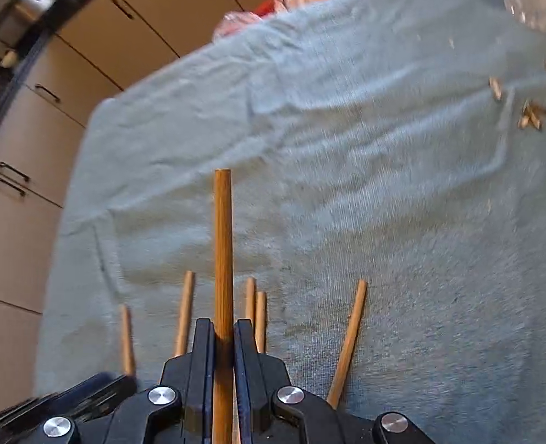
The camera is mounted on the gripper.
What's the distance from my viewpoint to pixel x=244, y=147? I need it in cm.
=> around 29.4 cm
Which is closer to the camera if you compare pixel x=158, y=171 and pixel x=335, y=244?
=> pixel x=335, y=244
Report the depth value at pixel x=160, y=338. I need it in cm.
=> around 24.6 cm
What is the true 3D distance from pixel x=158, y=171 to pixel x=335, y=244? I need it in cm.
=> around 20.3 cm
